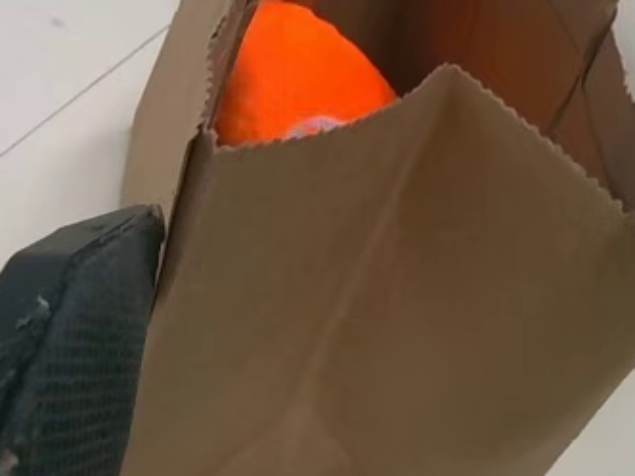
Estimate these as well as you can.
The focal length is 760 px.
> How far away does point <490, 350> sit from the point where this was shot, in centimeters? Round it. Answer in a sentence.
From the viewpoint of this photo, point <490, 350> is 13 cm away.
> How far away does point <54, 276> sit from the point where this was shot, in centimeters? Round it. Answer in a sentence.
From the viewpoint of this photo, point <54, 276> is 7 cm away.
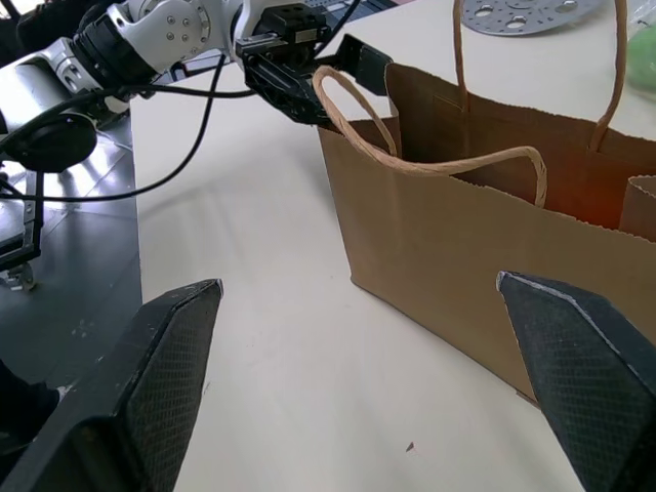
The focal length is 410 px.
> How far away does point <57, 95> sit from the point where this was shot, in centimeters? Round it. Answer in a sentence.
From the viewpoint of this photo, point <57, 95> is 31 cm away.
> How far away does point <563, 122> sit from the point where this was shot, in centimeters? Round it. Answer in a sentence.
From the viewpoint of this photo, point <563, 122> is 19 cm away.
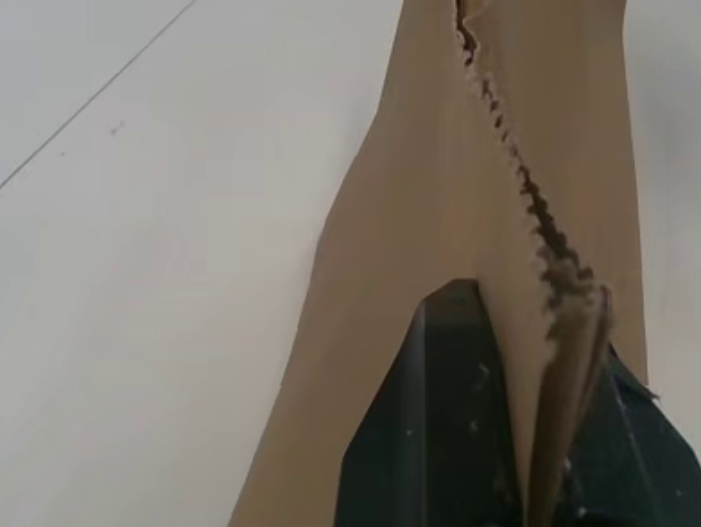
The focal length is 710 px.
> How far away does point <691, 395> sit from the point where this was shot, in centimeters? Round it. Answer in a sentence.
From the viewpoint of this photo, point <691, 395> is 22 cm away.
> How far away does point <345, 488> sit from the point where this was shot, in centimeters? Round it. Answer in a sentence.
From the viewpoint of this photo, point <345, 488> is 7 cm away.
